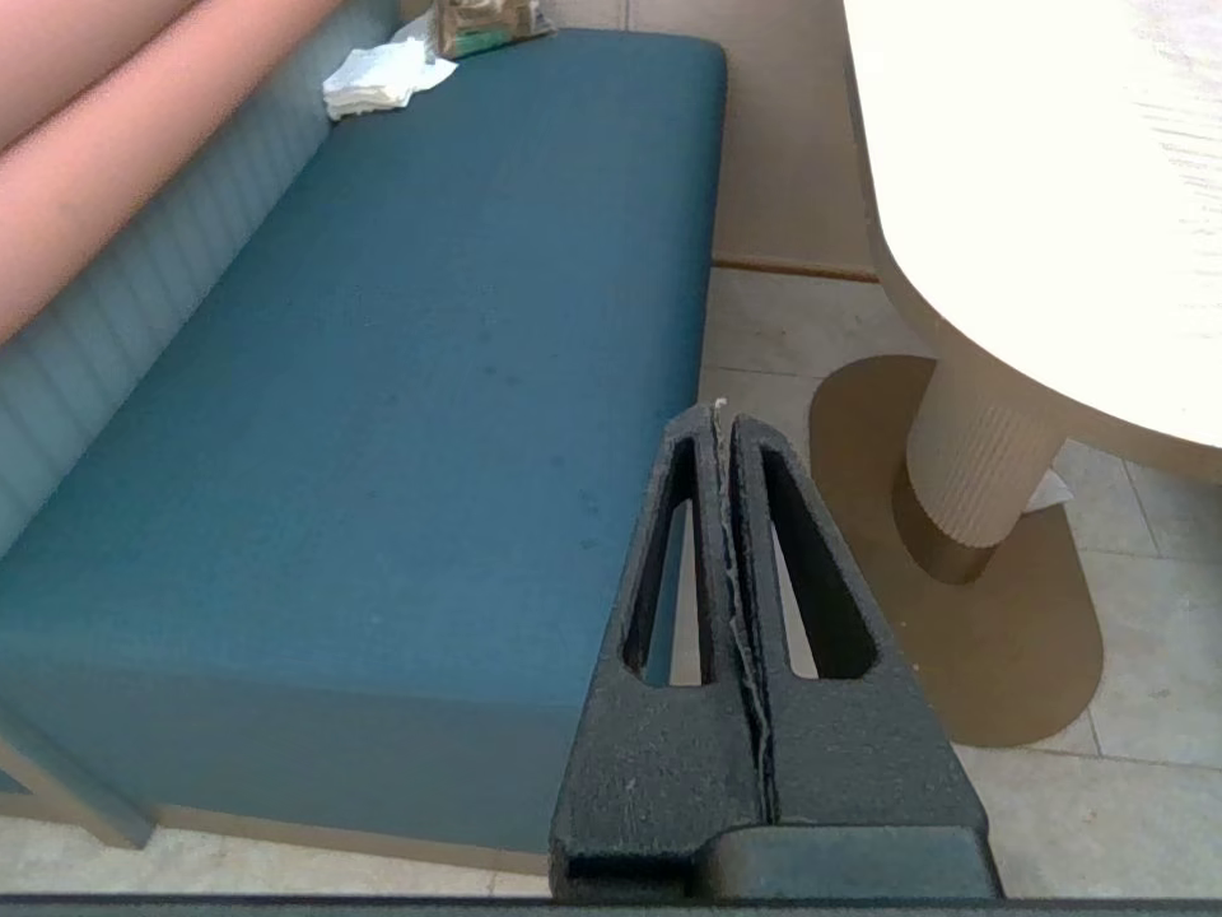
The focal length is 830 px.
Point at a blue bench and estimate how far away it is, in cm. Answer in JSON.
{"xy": [399, 382], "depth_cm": 74.8}
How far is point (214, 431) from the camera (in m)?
0.698
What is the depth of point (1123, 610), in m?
1.161
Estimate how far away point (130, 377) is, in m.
0.727
